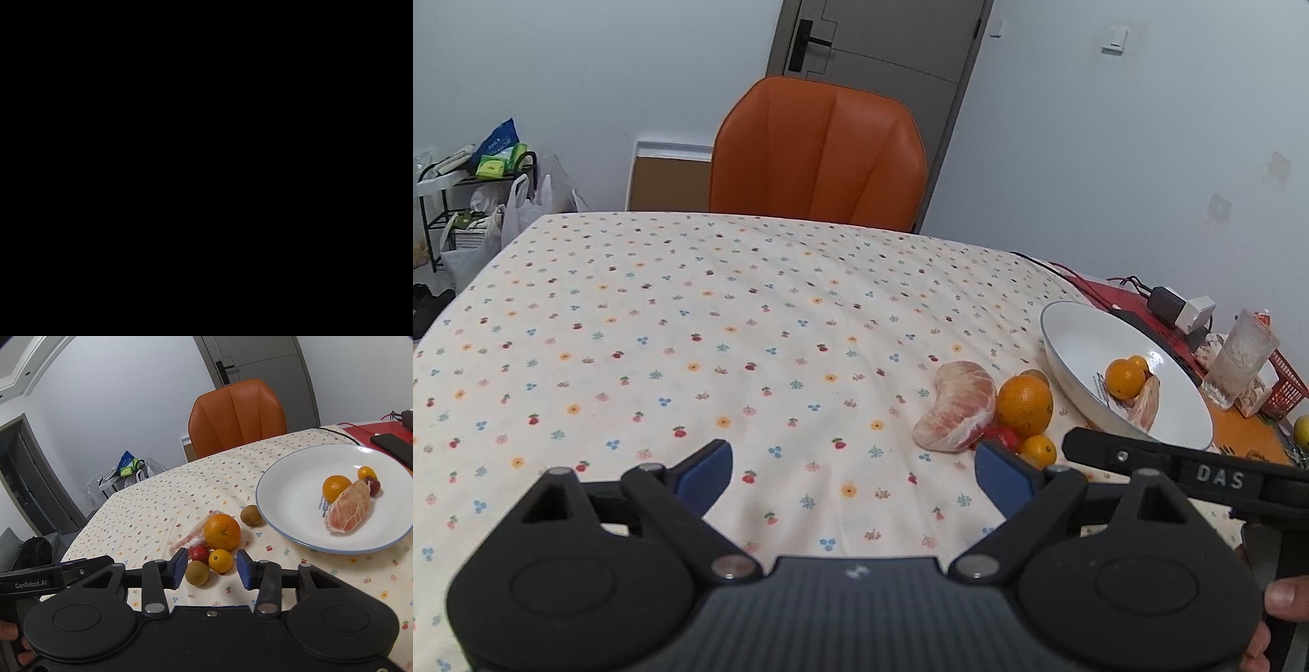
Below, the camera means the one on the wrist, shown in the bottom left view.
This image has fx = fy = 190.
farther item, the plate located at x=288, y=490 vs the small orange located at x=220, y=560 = The plate.
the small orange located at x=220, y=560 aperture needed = 0.026 meters.
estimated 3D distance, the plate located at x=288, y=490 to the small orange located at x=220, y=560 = 0.137 meters.
